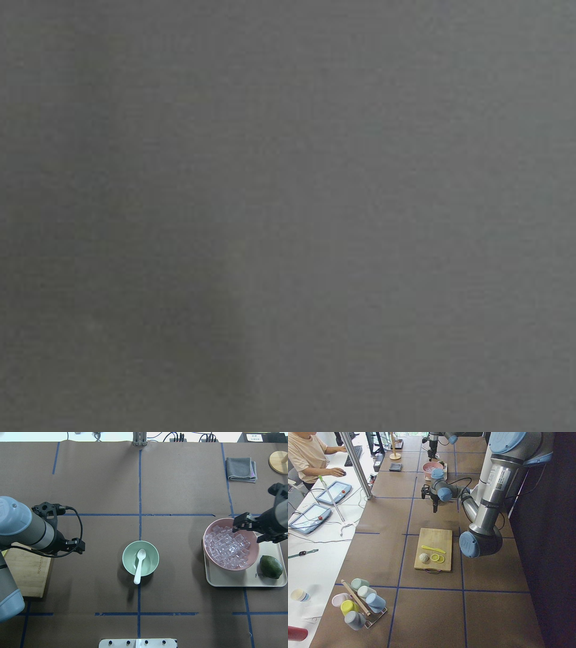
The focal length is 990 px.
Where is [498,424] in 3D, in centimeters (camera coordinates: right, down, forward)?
(5.8, 5.8, 27.0)

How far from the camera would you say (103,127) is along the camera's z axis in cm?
27.0

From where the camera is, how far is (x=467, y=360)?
0.271 m

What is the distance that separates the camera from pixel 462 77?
277mm

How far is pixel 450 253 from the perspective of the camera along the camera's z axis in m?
0.273

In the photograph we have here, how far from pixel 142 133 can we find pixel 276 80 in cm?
3.9

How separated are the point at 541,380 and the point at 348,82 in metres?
0.098

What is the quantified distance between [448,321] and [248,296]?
0.183 feet

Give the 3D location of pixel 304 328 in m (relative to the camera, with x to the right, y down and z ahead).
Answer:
(0.004, 0.030, 0.269)

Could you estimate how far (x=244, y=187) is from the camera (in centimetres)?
27.1

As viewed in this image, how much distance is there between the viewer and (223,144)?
10.69 inches

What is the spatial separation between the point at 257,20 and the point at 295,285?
7.3 cm

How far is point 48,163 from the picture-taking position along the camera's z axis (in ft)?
0.880

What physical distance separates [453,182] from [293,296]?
54mm

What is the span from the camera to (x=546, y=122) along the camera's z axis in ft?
0.909

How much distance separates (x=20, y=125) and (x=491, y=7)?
5.24 inches

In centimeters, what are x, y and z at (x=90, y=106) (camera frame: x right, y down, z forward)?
(-5.3, -2.9, 27.0)

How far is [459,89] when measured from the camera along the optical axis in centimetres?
27.6
